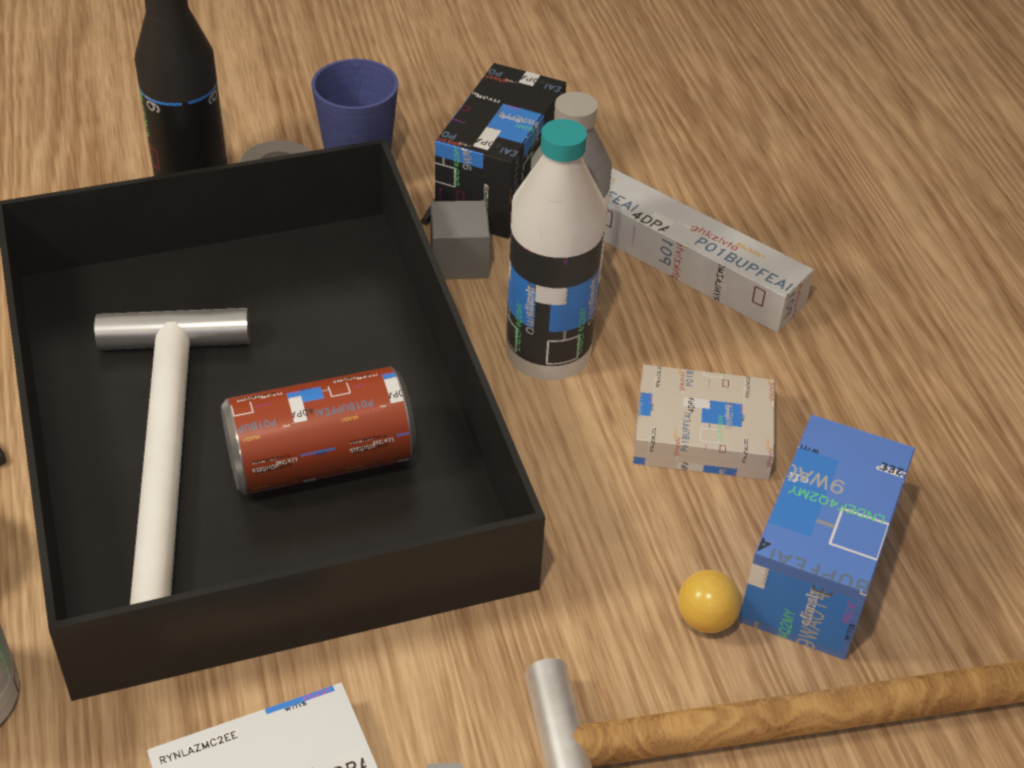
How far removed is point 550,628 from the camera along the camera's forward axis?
0.969 m

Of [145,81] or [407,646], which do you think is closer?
[407,646]

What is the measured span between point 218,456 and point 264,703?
20.4cm

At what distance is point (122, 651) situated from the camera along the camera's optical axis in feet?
2.954

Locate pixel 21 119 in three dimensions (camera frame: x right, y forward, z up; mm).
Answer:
(-429, 1323, 231)

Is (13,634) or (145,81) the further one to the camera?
(145,81)

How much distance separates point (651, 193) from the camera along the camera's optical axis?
1.221 m

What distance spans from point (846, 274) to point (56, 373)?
24.32 inches

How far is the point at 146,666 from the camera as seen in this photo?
3.011 feet

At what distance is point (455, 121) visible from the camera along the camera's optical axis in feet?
3.974

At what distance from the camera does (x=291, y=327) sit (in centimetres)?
114.9

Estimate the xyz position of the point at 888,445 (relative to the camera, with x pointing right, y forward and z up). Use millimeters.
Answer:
(246, 990, -40)

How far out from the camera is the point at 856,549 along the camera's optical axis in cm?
92.9

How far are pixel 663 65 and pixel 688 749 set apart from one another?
732mm

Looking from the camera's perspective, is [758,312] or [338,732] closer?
[338,732]

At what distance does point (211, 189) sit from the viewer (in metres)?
1.175

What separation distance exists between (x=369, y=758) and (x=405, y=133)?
62.8 cm
